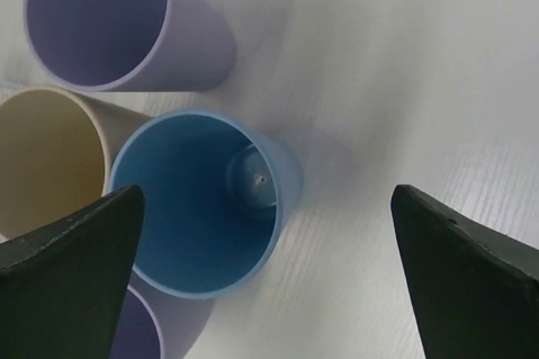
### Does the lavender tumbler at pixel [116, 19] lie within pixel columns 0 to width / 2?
Yes.

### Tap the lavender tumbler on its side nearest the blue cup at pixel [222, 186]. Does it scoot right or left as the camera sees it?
Left.

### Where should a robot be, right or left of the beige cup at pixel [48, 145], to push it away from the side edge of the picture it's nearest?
Left.

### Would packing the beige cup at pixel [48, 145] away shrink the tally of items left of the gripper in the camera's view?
Yes.

